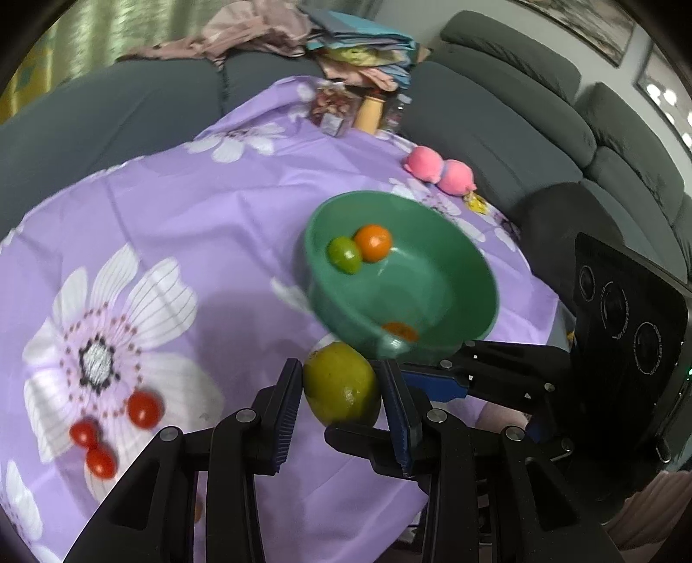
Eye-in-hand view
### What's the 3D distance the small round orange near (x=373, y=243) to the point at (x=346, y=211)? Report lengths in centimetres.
4.8 centimetres

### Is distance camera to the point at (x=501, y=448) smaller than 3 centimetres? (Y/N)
N

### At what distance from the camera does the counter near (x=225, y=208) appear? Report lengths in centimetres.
30.1 centimetres

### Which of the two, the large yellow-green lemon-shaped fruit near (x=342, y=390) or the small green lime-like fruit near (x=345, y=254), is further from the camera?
the small green lime-like fruit

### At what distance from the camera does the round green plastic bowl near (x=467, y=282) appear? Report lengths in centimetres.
29.4 centimetres

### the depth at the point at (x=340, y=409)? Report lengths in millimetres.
104 millimetres

